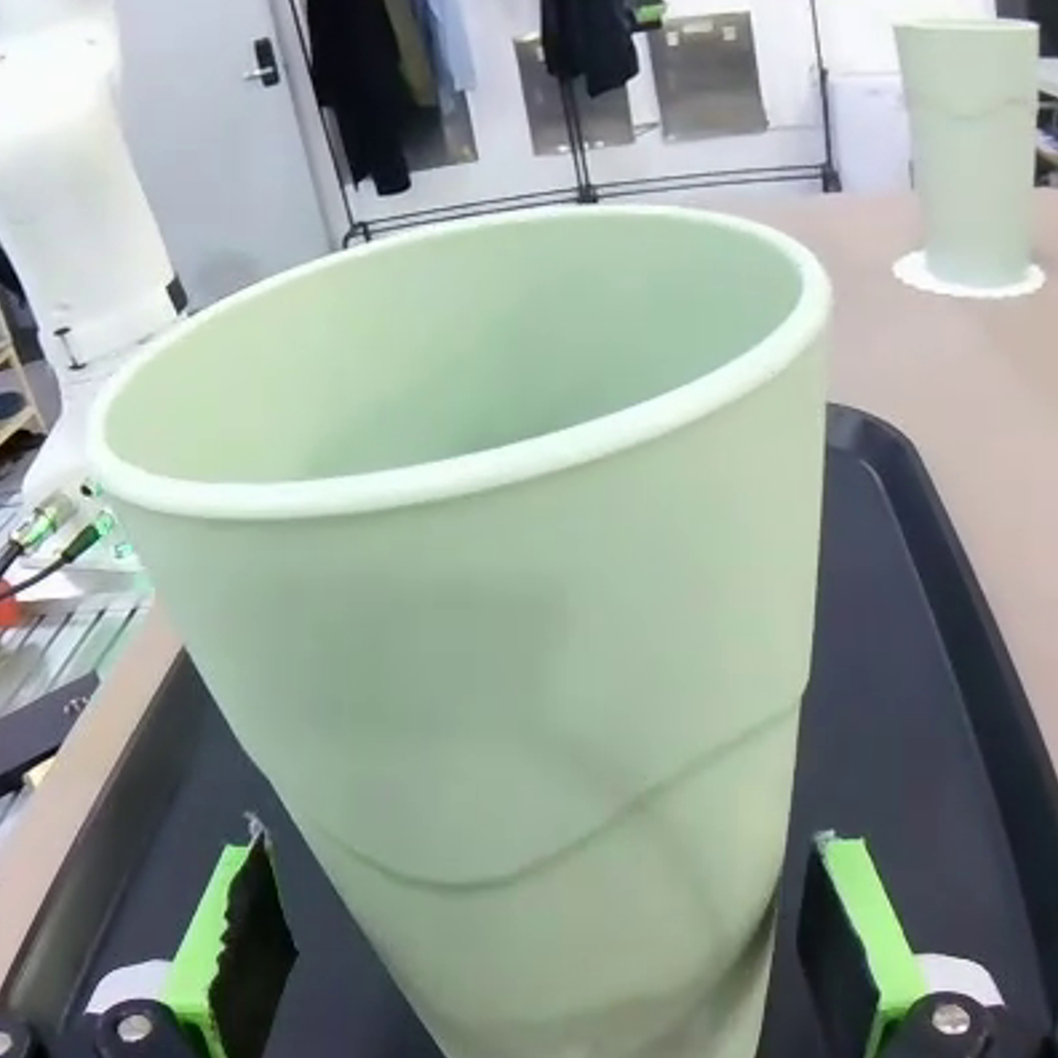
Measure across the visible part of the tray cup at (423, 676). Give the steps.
True span ≈ 6.8 cm
Edges: (198, 668), (801, 690)
Span in pixels = √((801 − 198)² + (690 − 668)²) = 603 px
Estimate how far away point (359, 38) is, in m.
2.96
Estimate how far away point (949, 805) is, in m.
0.23
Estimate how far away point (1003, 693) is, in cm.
23.6
